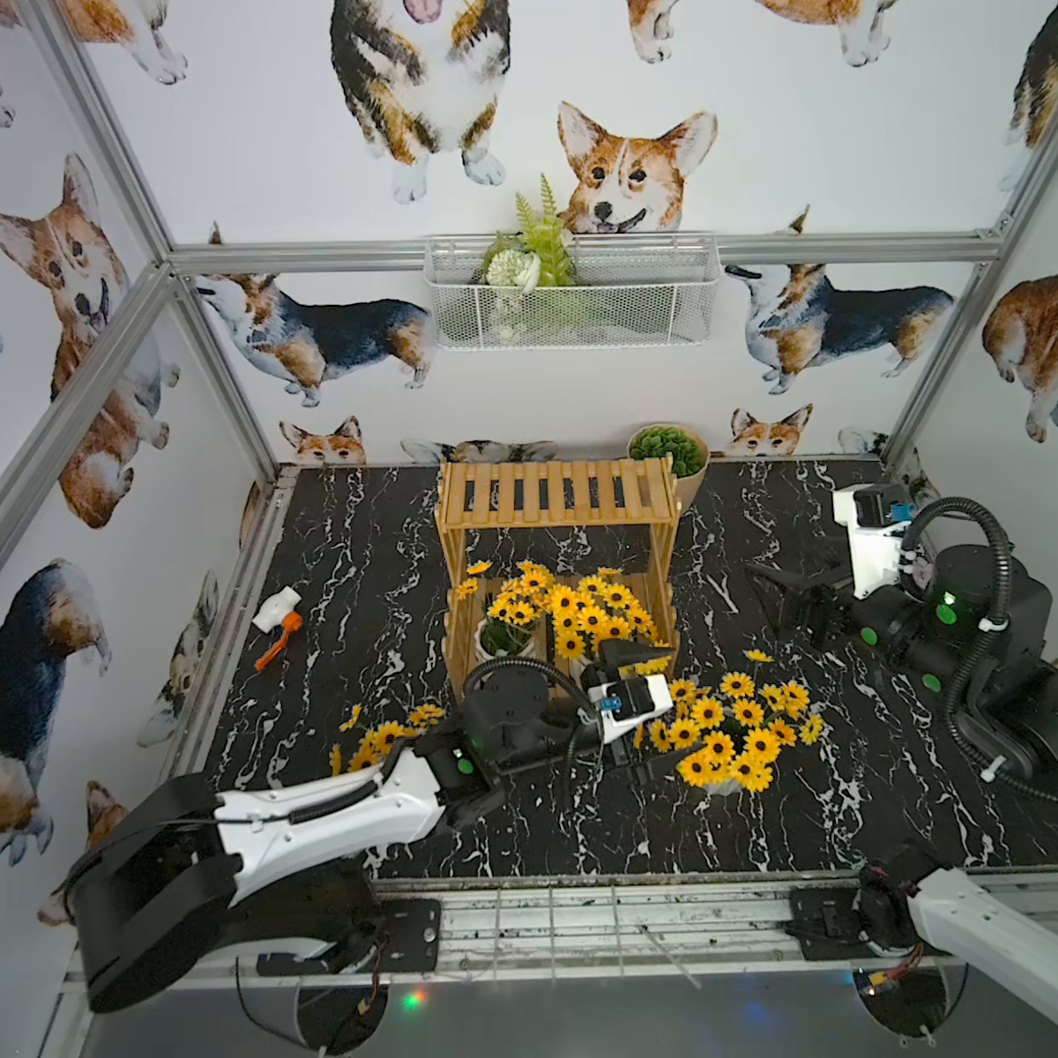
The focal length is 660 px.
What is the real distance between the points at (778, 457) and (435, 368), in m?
0.675
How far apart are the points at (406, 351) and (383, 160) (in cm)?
30.0
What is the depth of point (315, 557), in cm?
111.3
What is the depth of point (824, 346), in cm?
110.7
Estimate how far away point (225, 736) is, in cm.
91.5
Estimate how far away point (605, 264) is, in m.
0.937
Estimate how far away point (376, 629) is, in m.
1.021
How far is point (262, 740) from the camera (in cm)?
91.0
